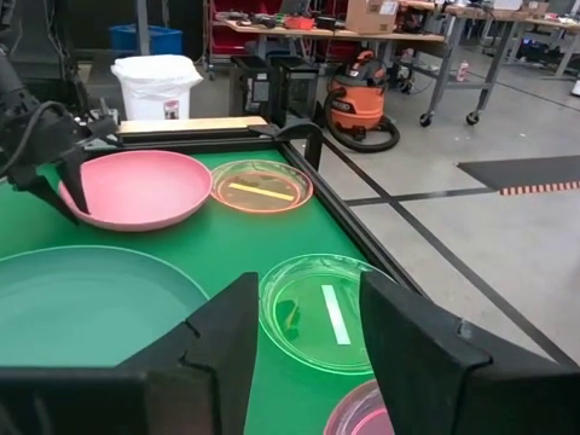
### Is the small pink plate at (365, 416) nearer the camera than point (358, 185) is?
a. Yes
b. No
a. Yes

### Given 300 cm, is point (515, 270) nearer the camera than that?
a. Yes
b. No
a. Yes

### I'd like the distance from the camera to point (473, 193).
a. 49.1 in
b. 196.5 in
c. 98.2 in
c. 98.2 in

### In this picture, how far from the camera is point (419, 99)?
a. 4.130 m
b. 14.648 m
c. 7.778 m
a. 4.130 m

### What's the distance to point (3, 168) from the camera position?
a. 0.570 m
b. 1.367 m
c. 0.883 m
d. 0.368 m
d. 0.368 m

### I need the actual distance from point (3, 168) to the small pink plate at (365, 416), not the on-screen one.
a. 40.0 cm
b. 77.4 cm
a. 40.0 cm

